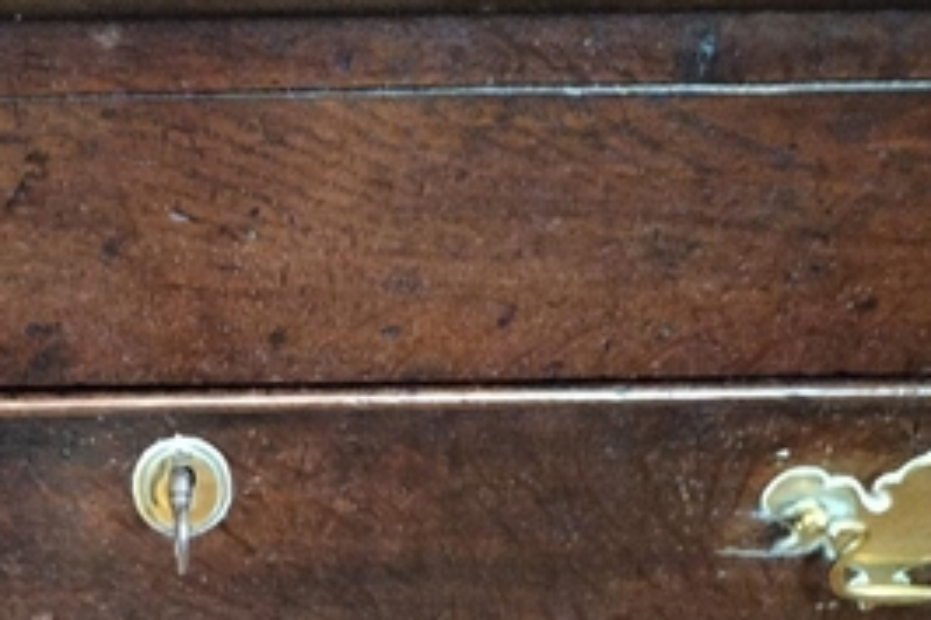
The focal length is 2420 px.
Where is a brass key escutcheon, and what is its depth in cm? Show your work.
Pixel: (183, 492)
Opposite edges: (180, 436), (180, 576)
Apparent span = 576 - 436 = 140 px
True span ≈ 4.7 cm
Depth = focal length × true span / apparent span = 2420 × 4.7 / 140 = 81.2 cm
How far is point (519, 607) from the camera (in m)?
0.853
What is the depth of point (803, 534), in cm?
81.6
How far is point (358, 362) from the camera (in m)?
0.781
